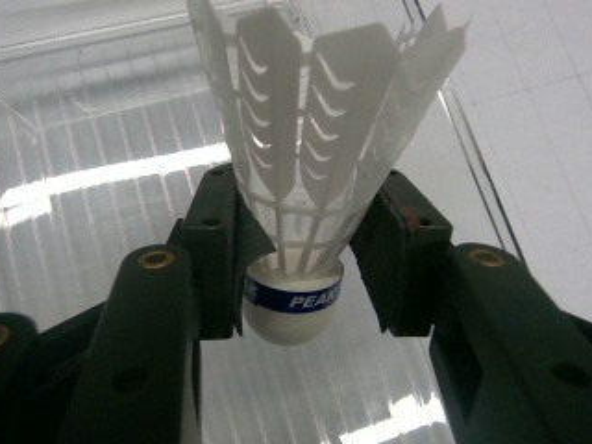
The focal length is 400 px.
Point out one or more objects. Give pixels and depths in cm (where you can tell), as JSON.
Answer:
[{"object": "white shuttlecock", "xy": [308, 167], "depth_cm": 8.2}, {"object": "clear plastic tray", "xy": [74, 185]}]

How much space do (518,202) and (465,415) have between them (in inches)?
5.83

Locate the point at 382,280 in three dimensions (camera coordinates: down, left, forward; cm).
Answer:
(1.3, -1.9, 9.2)

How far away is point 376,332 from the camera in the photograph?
16.7 cm

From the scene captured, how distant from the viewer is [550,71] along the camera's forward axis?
8.08 inches

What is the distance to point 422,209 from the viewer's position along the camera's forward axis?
8.8 cm

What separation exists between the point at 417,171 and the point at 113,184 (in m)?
0.132

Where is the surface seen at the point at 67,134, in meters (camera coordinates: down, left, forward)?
(-0.037, 0.095, 0.163)

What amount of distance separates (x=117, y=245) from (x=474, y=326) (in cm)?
13.6

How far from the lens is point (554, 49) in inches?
8.19

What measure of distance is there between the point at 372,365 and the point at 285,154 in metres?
0.115

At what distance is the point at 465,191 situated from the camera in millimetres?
186

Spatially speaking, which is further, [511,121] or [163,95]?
[511,121]

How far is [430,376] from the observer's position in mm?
167

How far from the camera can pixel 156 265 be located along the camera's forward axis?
7.4cm

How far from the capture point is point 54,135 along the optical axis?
0.162 m

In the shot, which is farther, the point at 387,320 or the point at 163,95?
the point at 163,95

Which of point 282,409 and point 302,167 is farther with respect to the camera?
point 282,409
